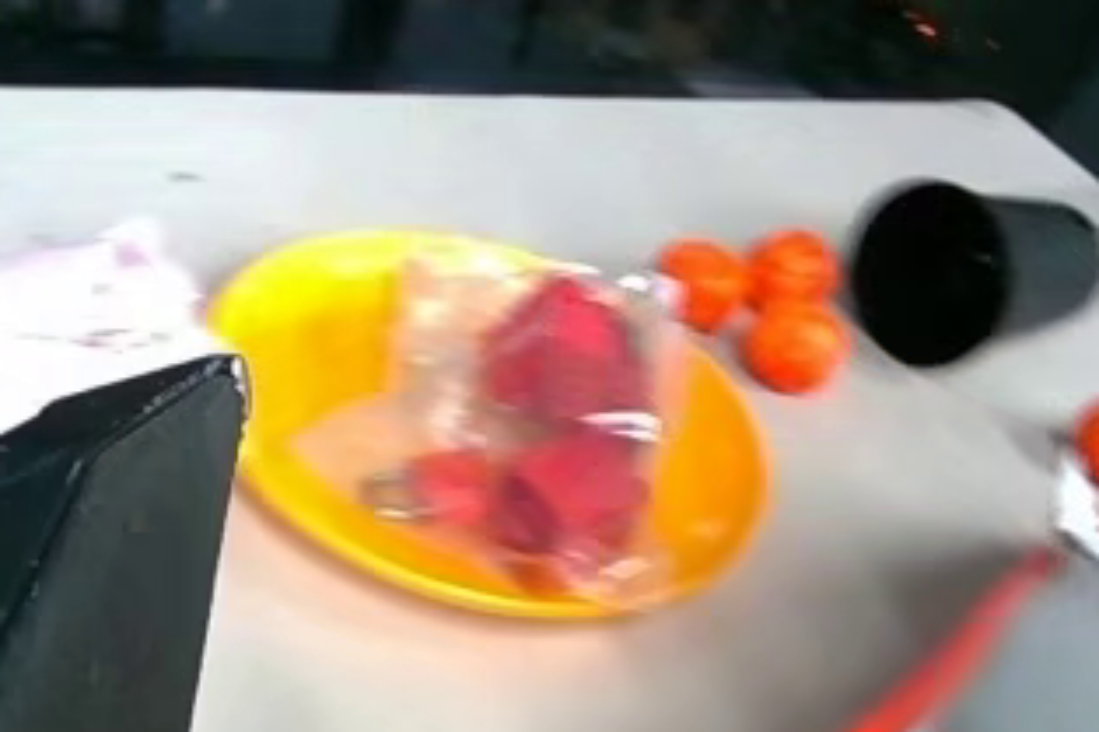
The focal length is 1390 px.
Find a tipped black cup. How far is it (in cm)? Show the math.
Location: (967, 267)
Edges: (853, 304), (1084, 214)
Size in the image = sqrt((1084 - 853)^2 + (304 - 214)^2) = 248 px
True size ≈ 11.3 cm
Distance from the camera = focal length * true size / size in the image = 1390 * 11.3 / 248 = 63.3 cm
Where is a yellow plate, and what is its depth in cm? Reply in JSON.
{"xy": [292, 471], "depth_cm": 41.4}
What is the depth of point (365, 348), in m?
0.47
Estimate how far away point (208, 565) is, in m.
0.10
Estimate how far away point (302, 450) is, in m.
0.42
